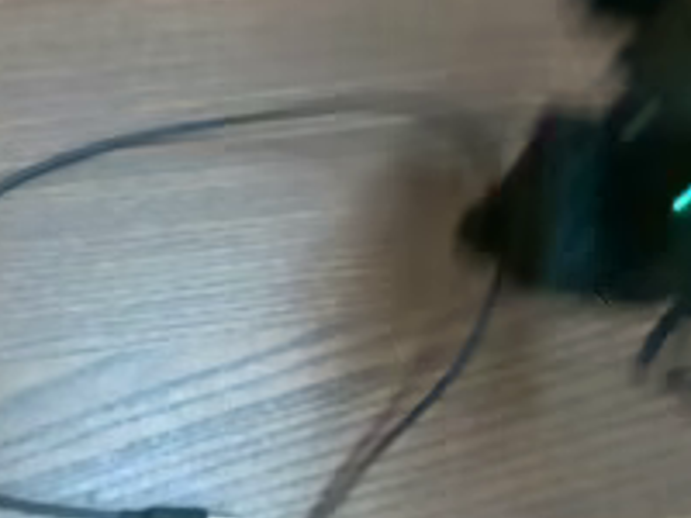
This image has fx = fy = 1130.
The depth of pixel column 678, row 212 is 0.38 m.
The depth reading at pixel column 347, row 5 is 0.59 m.
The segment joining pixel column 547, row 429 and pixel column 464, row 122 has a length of 0.16 m.
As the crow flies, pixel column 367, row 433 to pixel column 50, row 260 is 0.17 m.
